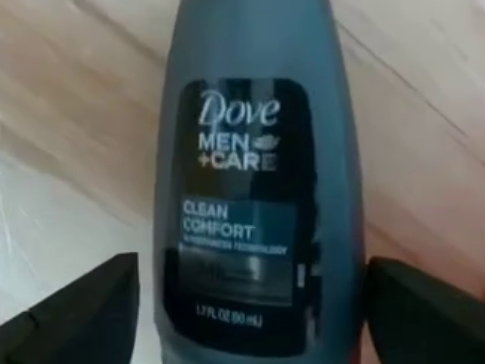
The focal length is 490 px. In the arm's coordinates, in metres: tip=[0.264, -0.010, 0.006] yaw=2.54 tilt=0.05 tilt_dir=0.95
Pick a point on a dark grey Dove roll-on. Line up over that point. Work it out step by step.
Dark grey Dove roll-on: at (246, 172)
Going straight down, the gripper lands at: (252, 270)
Offset right in the image: about -0.003 m
Offset up in the image: about 0.028 m
Image right, in the arm's axes = (cos(yaw), sin(yaw)) = (cos(2.54), sin(2.54)) = (-0.824, 0.566)
Image up, in the arm's axes = (-sin(yaw), cos(yaw)) = (-0.566, -0.824)
Move = offset right * image right + offset up * image up = -0.003 * (-0.824, 0.566) + 0.028 * (-0.566, -0.824) = (-0.013, -0.025) m
New position = tip + move = (0.264, -0.010) + (-0.013, -0.025) = (0.251, -0.035) m
Distance to move = sqrt((-0.013)^2 + (-0.025)^2) = 0.028 m
Lined up to begin with (within 0.02 m)? 0.028 >= 0.02, so no
